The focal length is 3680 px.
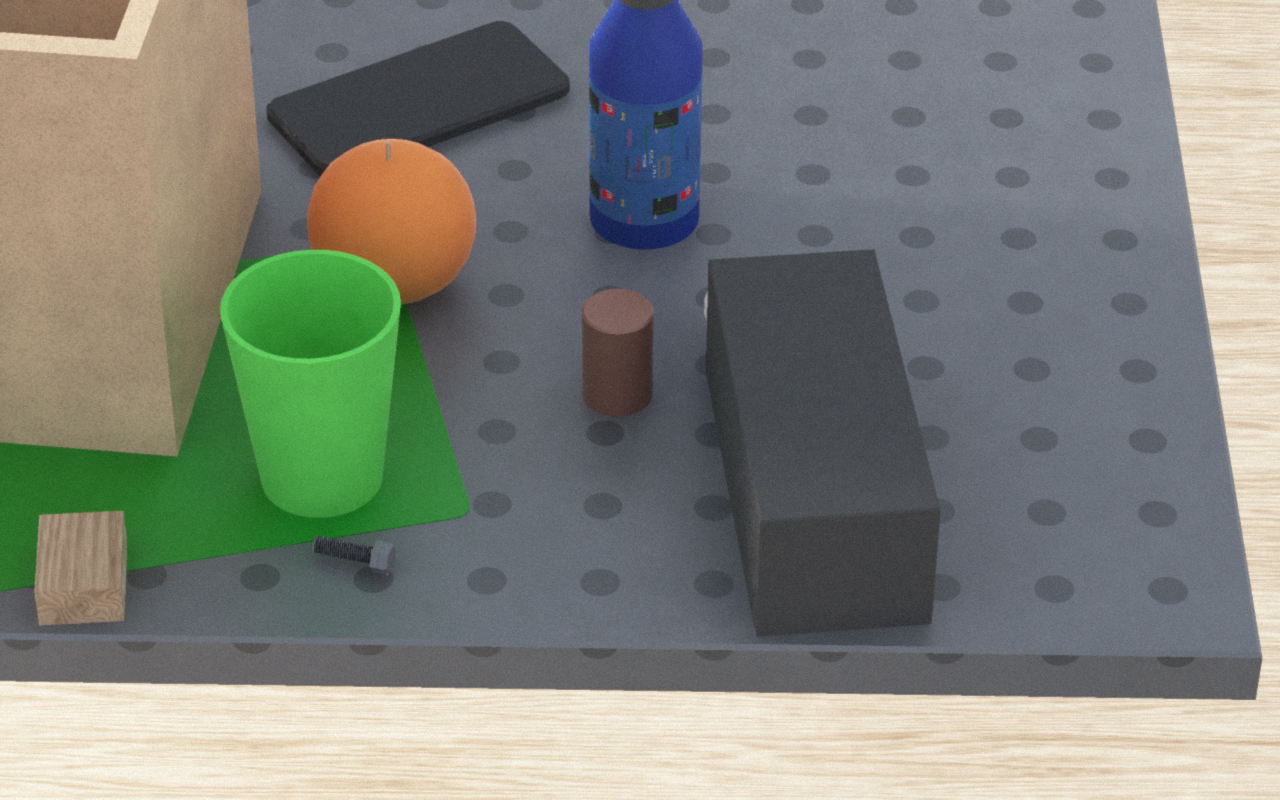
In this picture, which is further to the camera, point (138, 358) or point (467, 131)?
point (467, 131)

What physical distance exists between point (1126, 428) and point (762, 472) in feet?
0.702

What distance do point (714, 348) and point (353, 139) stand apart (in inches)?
10.50

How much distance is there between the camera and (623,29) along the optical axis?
5.638 ft

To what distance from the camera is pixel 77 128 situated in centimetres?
155.3

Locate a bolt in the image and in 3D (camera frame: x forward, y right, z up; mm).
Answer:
[359,552], at (1610, -123, -67)

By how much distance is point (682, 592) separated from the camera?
160.4 cm

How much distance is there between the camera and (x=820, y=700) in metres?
2.815

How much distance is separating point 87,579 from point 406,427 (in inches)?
7.10

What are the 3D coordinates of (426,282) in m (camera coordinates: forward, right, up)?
(1.721, -0.100, 0.055)

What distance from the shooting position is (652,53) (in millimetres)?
1718

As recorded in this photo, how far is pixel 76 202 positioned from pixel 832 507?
0.350m

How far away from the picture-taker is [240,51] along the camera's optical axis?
68.55 inches

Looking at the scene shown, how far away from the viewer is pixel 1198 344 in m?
1.735

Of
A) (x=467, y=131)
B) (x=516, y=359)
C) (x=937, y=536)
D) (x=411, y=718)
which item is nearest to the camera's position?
(x=937, y=536)

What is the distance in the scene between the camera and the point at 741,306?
1.646 m

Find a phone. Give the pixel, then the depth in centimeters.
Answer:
(420, 94), 186.9 centimeters

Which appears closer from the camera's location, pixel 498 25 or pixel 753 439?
pixel 753 439

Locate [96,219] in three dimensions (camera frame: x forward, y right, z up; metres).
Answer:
(1.584, -0.234, 0.078)
